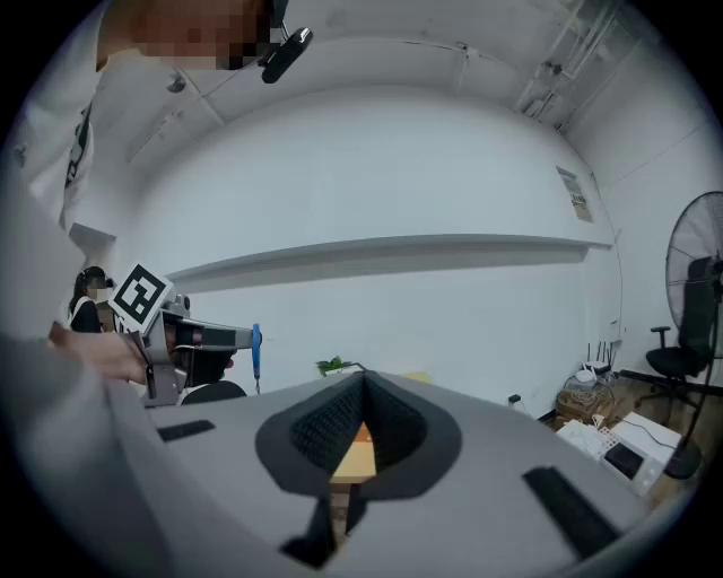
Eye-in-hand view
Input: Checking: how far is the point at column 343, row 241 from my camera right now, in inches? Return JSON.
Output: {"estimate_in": 33.9}
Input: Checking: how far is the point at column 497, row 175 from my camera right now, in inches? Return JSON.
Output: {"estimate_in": 34.6}
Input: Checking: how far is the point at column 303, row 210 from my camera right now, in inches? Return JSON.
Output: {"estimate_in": 34.7}
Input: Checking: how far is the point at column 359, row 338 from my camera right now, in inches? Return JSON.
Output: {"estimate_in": 38.2}
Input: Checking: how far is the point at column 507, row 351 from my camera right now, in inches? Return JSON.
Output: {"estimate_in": 36.4}
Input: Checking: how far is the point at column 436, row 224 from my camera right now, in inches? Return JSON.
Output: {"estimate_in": 33.3}
